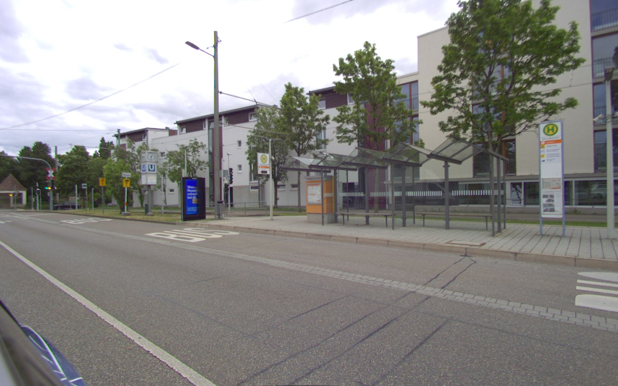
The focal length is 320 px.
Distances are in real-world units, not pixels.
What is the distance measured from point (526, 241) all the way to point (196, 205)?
15530 mm

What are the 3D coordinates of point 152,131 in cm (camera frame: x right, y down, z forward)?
(-2175, -847, 4602)

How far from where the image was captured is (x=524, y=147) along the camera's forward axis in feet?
68.7

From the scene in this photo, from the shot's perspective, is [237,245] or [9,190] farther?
[9,190]

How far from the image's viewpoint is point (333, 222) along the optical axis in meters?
13.6

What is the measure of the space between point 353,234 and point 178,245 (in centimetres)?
577

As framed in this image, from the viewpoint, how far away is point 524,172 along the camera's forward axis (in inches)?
825

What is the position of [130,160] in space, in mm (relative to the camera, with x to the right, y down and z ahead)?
(-24207, -4335, 44770)

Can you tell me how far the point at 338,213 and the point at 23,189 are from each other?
70.9 metres

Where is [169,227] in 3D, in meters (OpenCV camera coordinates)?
(-6.90, 1.76, 16.41)

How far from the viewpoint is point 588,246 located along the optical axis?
7231 mm

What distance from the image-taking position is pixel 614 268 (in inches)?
231

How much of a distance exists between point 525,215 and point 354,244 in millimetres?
14653

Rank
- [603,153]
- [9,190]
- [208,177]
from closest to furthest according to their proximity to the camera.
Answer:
[603,153], [208,177], [9,190]

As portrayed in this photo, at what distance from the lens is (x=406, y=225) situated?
37.9 ft

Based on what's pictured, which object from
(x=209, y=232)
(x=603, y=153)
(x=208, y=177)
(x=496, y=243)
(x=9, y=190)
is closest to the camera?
(x=496, y=243)

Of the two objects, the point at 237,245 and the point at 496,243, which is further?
the point at 237,245

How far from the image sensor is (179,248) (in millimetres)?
9926

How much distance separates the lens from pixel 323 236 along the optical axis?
10.4m

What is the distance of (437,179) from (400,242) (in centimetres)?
1778

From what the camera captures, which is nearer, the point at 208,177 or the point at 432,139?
the point at 432,139

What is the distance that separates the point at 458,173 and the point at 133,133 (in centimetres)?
4373

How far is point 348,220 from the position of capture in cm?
1421
